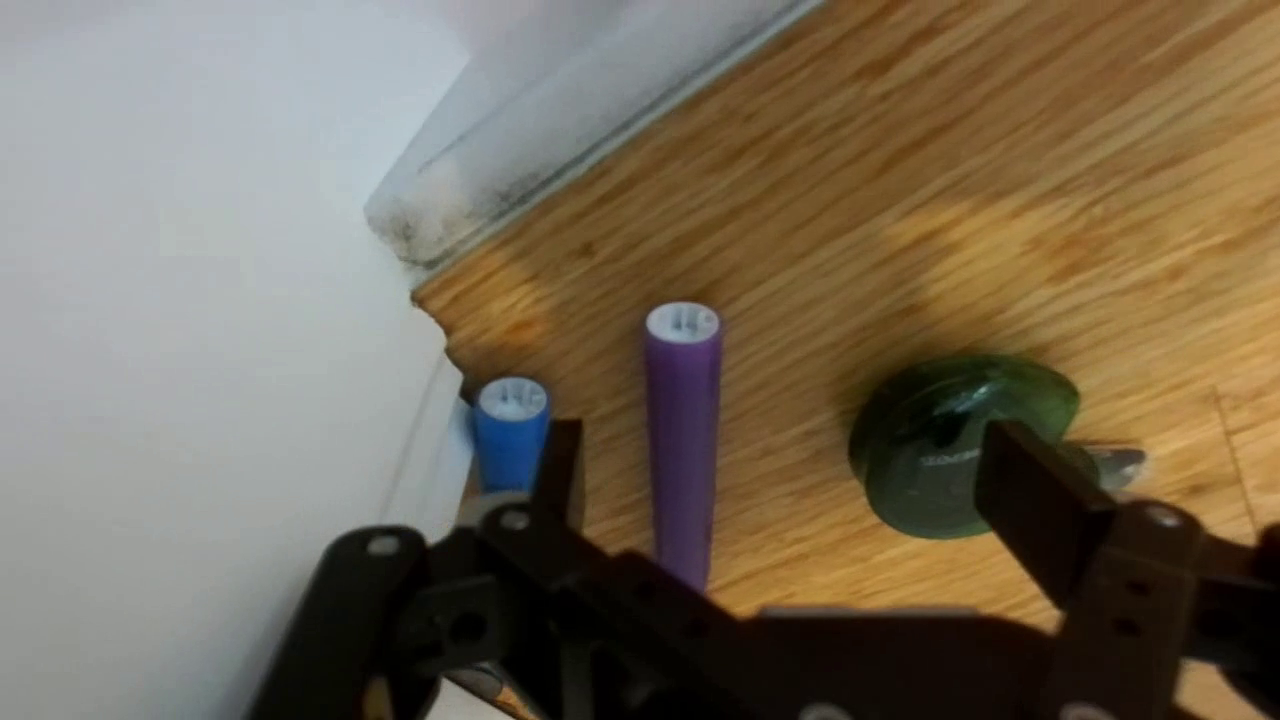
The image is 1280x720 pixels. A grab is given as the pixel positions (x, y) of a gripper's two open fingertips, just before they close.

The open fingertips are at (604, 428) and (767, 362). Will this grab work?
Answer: Yes

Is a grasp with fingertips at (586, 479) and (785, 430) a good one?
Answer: Yes

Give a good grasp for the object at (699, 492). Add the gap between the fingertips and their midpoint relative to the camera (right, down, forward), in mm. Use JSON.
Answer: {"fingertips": [[608, 442], [755, 438]], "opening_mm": 39, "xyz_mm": [10, 20, 192]}

